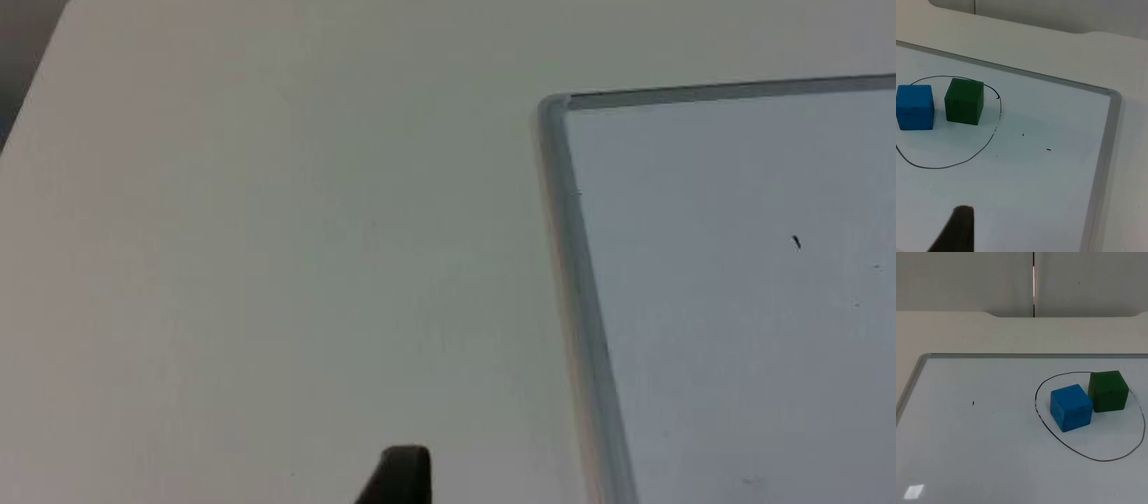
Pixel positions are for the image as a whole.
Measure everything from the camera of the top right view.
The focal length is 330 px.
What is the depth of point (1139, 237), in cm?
39.1
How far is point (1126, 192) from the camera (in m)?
0.431
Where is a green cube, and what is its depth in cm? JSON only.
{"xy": [964, 101], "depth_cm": 47.3}
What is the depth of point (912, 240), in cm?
38.8
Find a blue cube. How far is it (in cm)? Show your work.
Pixel: (915, 107)
Edges: (914, 85), (914, 129)
Apparent span = 129 − 85 = 44 px
Actual span ≈ 6.6 cm
Distance from the camera = focal length × actual span / apparent span = 330 × 6.6 / 44 = 49.5 cm
